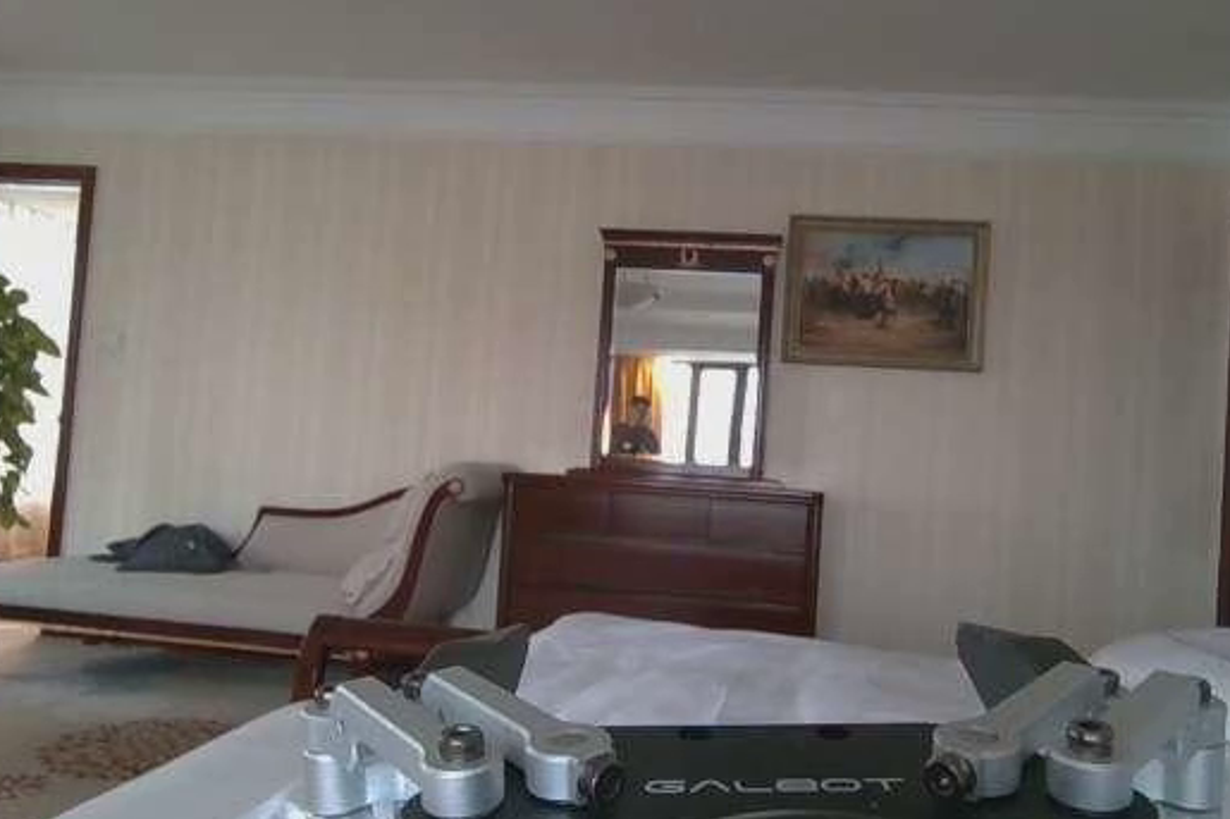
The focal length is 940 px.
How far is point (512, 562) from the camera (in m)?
3.289
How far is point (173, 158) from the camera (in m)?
3.900
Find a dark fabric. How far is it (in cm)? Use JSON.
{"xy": [189, 547], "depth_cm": 352.7}
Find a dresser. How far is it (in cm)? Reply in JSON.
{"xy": [708, 552], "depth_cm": 322.8}
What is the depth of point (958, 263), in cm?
360.8
